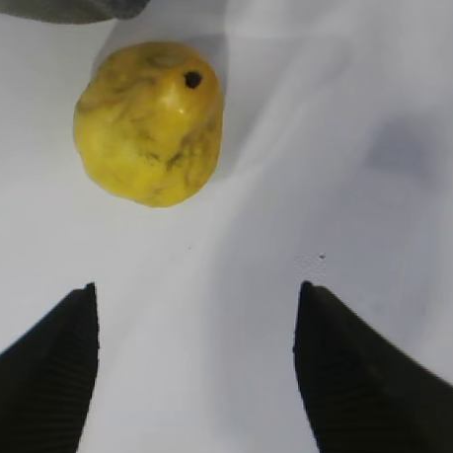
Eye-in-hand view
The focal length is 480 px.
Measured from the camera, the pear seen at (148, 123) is 18.1 centimetres away.
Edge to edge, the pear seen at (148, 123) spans 6.4 centimetres.
